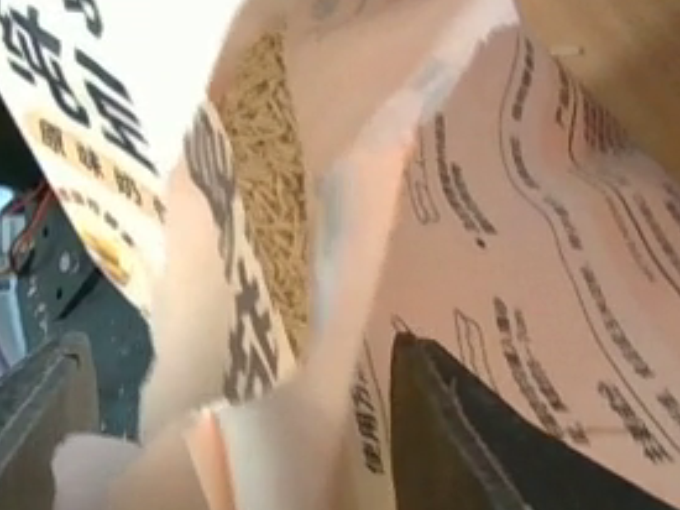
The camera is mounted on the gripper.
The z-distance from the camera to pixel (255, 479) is 0.121 m.
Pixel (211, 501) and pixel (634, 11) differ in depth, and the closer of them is pixel (211, 501).
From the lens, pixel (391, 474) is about 0.140 m away.
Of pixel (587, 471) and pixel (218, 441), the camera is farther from pixel (218, 441).
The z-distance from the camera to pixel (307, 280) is 0.121 m.
